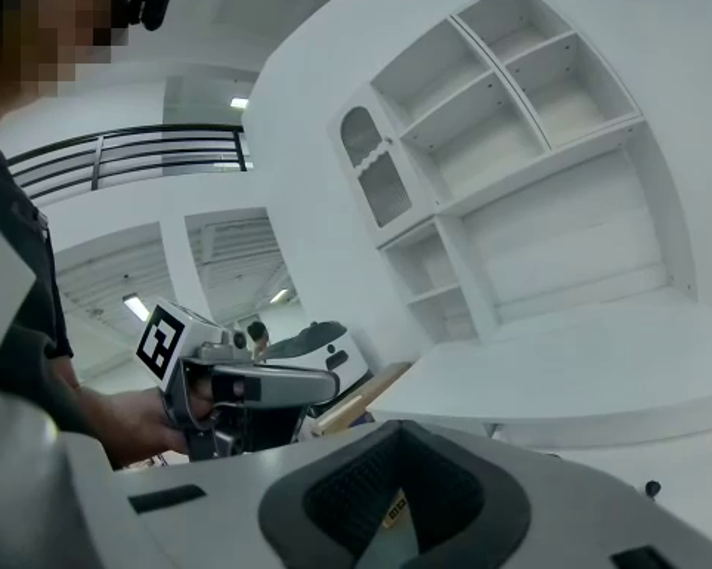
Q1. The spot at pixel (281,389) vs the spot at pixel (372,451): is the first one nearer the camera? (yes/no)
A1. no

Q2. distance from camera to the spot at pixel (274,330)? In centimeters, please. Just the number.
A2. 518.5

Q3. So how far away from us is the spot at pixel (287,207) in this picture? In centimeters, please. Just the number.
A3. 189.6

